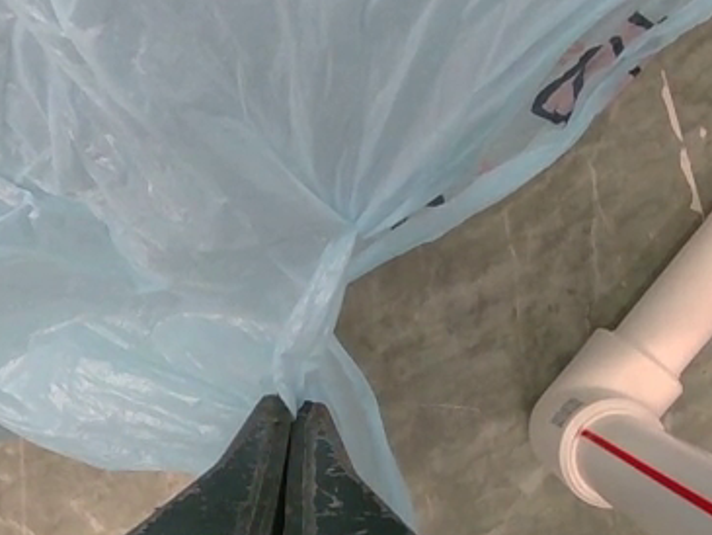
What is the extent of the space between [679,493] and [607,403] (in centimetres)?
6.1

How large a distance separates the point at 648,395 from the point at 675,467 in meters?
0.06

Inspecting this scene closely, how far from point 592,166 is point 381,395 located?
0.354ft

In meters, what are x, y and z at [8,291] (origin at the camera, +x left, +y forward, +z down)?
(0.100, 0.240, 0.007)

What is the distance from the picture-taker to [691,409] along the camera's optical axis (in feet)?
0.98

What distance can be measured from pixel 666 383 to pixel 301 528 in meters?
0.21

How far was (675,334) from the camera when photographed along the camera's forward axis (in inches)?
10.76

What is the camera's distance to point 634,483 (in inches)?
8.71

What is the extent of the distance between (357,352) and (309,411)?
161 mm

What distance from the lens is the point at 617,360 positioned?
0.27 metres

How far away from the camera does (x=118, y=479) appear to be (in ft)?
0.94

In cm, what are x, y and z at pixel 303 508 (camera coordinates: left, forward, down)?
(0.6, 9.1, 2.7)

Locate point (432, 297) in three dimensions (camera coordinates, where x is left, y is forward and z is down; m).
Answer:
(-0.026, 0.294, 0.011)

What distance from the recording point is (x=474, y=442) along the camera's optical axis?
29.6cm

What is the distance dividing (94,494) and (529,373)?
158mm

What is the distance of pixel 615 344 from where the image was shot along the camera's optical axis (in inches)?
10.77

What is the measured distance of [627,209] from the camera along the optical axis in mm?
297

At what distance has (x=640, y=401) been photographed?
26.5cm
